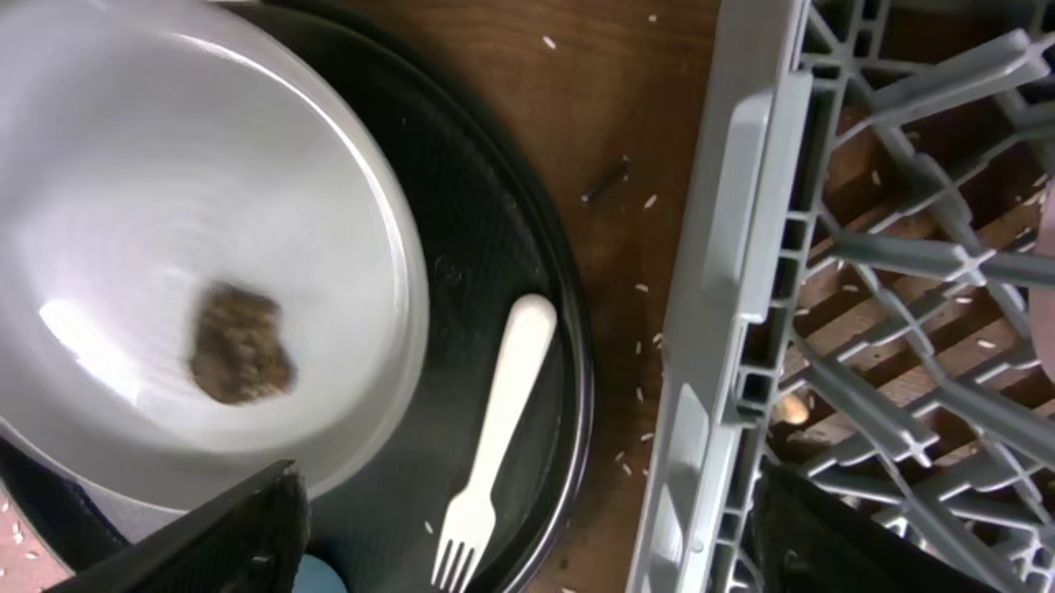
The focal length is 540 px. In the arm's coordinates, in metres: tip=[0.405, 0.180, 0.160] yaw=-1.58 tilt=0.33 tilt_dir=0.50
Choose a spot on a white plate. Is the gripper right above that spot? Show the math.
White plate: pixel (195, 173)
Spot straight below the gripper: (580, 325)
Offset right in the picture ≈ -0.179 m
Offset up in the picture ≈ 0.068 m
Picture right, in the arm's axes = (cos(yaw), sin(yaw)) = (cos(-1.58), sin(-1.58)) = (-0.009, -1.000)
Picture up, in the arm's axes = (-sin(yaw), cos(yaw)) = (1.000, -0.009)
Move = offset right * picture right + offset up * picture up = -0.179 * (-0.009, -1.000) + 0.068 * (1.000, -0.009) = (0.070, 0.178) m
Target = tip + move = (0.405, 0.180) + (0.070, 0.178) = (0.475, 0.358) m
Distance to move = sqrt(0.070^2 + 0.178^2) = 0.191 m
Lined up (within 0.02 m)? 0.191 >= 0.02, so no
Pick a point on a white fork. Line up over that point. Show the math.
White fork: pixel (533, 315)
Spot straight below the gripper: (580, 325)
Offset right in the picture ≈ -0.022 m
Offset up in the picture ≈ 0.004 m
Picture right, in the arm's axes = (cos(yaw), sin(yaw)) = (cos(-1.58), sin(-1.58)) = (-0.009, -1.000)
Picture up, in the arm's axes = (-sin(yaw), cos(yaw)) = (1.000, -0.009)
Move = offset right * picture right + offset up * picture up = -0.022 * (-0.009, -1.000) + 0.004 * (1.000, -0.009) = (0.004, 0.022) m
Target = tip + move = (0.405, 0.180) + (0.004, 0.022) = (0.409, 0.202) m
Distance to move = sqrt(0.004^2 + 0.022^2) = 0.022 m
Lined up before the move (within 0.02 m)? 0.022 >= 0.02, so no
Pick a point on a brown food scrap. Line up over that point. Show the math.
Brown food scrap: pixel (243, 371)
Spot straight below the gripper: (580, 325)
Offset right in the picture ≈ -0.168 m
Offset up in the picture ≈ -0.029 m
Picture right, in the arm's axes = (cos(yaw), sin(yaw)) = (cos(-1.58), sin(-1.58)) = (-0.009, -1.000)
Picture up, in the arm's axes = (-sin(yaw), cos(yaw)) = (1.000, -0.009)
Move = offset right * picture right + offset up * picture up = -0.168 * (-0.009, -1.000) + (-0.029) * (1.000, -0.009) = (-0.027, 0.168) m
Target = tip + move = (0.405, 0.180) + (-0.027, 0.168) = (0.378, 0.348) m
Distance to move = sqrt((-0.027)^2 + 0.168^2) = 0.170 m
Lined up before the move (within 0.02 m)? 0.170 >= 0.02, so no
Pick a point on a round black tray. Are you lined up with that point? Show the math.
Round black tray: pixel (485, 214)
Spot straight below the gripper: (580, 325)
Offset right in the picture ≈ -0.046 m
Offset up in the picture ≈ 0.050 m
Picture right, in the arm's axes = (cos(yaw), sin(yaw)) = (cos(-1.58), sin(-1.58)) = (-0.009, -1.000)
Picture up, in the arm's axes = (-sin(yaw), cos(yaw)) = (1.000, -0.009)
Move = offset right * picture right + offset up * picture up = -0.046 * (-0.009, -1.000) + 0.050 * (1.000, -0.009) = (0.050, 0.046) m
Target = tip + move = (0.405, 0.180) + (0.050, 0.046) = (0.455, 0.226) m
Distance to move = sqrt(0.050^2 + 0.046^2) = 0.068 m
Lined up (within 0.02 m)? 0.068 >= 0.02, so no
